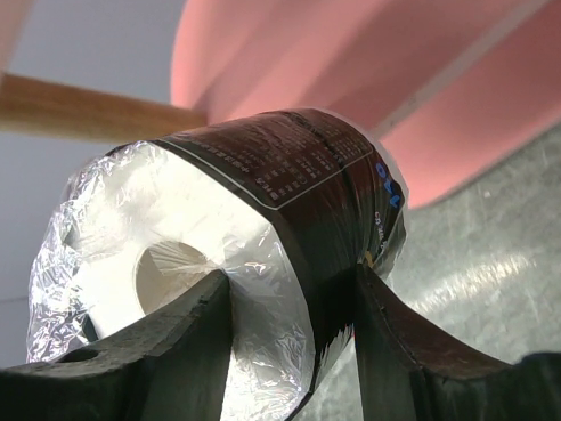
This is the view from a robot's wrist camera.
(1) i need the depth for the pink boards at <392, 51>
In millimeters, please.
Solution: About 206 millimeters.
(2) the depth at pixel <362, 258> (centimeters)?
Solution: That's 14.5 centimeters.
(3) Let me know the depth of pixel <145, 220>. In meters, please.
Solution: About 0.137 meters.
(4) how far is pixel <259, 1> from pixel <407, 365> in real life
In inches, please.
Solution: That's roughly 9.9 inches.
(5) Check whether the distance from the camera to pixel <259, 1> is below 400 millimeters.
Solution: yes
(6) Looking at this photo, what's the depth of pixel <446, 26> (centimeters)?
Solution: Estimated at 18.8 centimeters.
